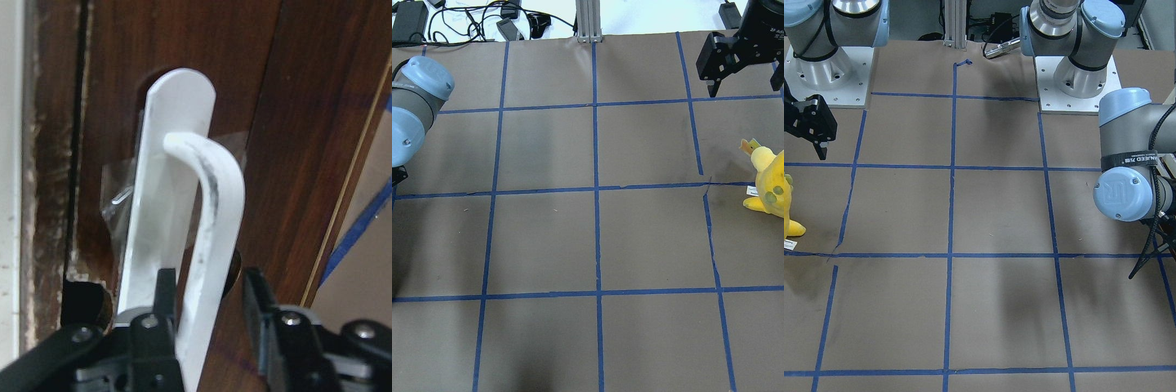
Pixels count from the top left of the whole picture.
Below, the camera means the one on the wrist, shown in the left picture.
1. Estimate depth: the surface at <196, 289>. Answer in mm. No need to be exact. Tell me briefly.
Around 125 millimetres.
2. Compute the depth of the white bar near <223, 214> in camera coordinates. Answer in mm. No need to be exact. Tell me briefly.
About 116 millimetres.
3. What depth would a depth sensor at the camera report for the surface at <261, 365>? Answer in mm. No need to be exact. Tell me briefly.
It's roughly 124 millimetres from the lens.
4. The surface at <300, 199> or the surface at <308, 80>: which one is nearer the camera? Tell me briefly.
Pretty sure it's the surface at <308, 80>.
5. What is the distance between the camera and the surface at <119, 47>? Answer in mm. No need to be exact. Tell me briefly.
About 110 millimetres from the camera.
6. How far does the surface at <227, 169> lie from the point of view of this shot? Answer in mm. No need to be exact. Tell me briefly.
That's 117 millimetres.
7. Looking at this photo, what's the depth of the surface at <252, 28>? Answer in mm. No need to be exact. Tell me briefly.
About 141 millimetres from the camera.
